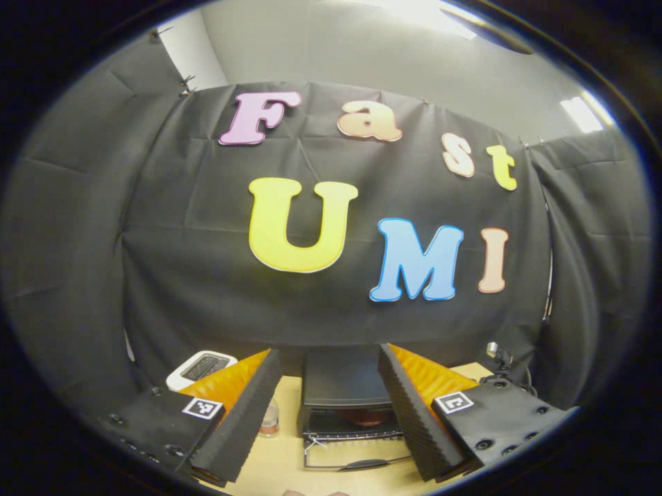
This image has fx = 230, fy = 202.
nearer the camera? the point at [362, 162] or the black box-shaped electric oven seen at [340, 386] The black box-shaped electric oven seen at [340, 386] sits closer.
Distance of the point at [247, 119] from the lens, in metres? It's 0.683 m away.
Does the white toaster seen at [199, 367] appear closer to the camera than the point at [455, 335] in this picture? Yes.
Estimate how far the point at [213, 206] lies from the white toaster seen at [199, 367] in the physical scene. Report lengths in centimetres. Approximately 56.3 cm.
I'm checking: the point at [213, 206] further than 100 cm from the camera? No.
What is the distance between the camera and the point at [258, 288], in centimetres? It's 65.3 cm away.
